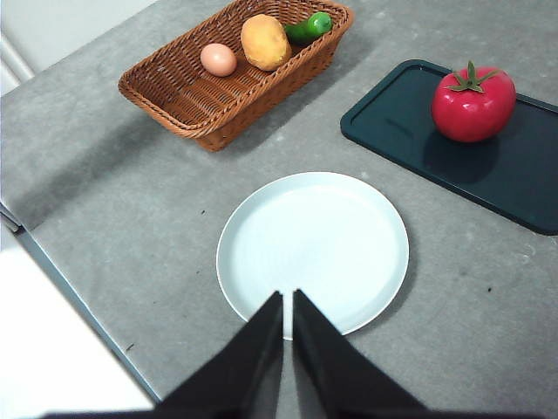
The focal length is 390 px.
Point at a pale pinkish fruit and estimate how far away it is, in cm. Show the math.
Pixel: (219, 59)
Edges: (207, 71), (229, 49)
Apparent size = √((229 − 207)² + (71 − 49)²) = 31 px
True size ≈ 4.4 cm
Distance = focal length × true size / apparent size = 390 × 4.4 / 31 = 55.4 cm
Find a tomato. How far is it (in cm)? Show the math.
Pixel: (472, 102)
Edges: (463, 141), (483, 66)
Apparent size = √((483 − 463)² + (141 − 66)²) = 78 px
True size ≈ 7.9 cm
Distance = focal length × true size / apparent size = 390 × 7.9 / 78 = 39.5 cm
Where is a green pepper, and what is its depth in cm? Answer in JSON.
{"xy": [309, 25], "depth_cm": 51.2}
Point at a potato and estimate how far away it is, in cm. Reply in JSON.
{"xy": [265, 40], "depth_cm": 52.3}
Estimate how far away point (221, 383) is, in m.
0.073
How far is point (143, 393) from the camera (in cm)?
34.6
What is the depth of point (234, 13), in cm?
59.4
